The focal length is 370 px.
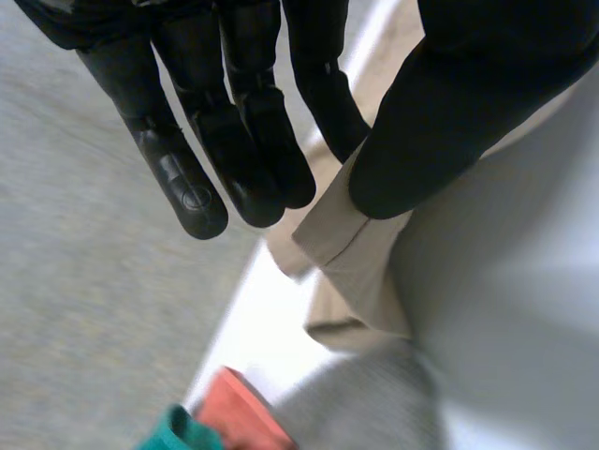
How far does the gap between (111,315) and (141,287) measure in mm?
64

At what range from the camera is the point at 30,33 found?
582mm

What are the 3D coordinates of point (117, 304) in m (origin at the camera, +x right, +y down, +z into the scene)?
(-0.306, 0.127, 0.612)

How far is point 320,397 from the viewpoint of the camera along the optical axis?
0.267 m

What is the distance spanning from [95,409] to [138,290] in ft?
0.653

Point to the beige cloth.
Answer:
(360, 263)

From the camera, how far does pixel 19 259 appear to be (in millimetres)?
560

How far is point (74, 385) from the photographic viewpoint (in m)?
0.581

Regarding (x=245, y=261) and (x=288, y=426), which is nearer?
(x=288, y=426)

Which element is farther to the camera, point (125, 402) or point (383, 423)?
point (125, 402)

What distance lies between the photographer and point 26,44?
0.578 m

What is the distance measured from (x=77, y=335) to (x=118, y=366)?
0.273ft

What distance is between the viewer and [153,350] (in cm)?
63.1

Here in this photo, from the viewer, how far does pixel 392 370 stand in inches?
8.60

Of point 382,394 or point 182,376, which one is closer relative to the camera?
point 382,394

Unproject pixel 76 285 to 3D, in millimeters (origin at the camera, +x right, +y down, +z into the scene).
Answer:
(-362, 93, 589)

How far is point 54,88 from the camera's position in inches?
23.24

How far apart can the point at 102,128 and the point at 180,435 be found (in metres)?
0.536
